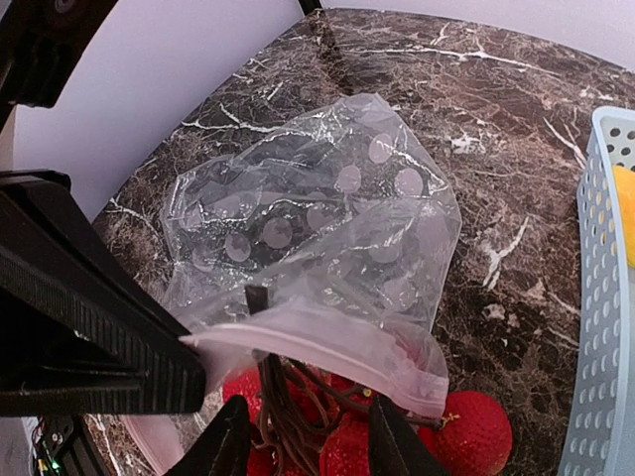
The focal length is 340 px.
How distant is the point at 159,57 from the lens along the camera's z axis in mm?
450

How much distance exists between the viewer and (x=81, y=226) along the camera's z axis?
0.269ft

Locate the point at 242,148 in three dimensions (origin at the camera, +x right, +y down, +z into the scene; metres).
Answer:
(-0.078, -0.108, 0.390)

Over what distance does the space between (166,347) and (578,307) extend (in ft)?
0.820

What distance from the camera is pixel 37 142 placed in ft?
1.215

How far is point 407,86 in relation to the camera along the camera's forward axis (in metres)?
0.349

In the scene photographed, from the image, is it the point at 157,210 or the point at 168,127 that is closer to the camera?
the point at 157,210

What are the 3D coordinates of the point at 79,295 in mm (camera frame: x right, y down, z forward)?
(-50, 12, 62)

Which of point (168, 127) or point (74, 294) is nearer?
point (74, 294)

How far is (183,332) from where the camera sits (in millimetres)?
76

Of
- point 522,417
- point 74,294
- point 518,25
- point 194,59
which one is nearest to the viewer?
point 74,294

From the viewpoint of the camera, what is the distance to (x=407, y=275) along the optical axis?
242mm

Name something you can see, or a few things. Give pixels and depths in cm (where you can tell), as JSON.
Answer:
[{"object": "pinkish zipper", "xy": [327, 342]}, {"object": "zip-top bag", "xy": [317, 198], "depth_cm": 30.9}]

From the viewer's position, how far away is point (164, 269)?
0.337m

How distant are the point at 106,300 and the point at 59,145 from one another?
1.605 feet

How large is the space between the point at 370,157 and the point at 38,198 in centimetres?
28.1

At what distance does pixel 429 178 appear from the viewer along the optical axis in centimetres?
27.7

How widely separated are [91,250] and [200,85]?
1.737 feet
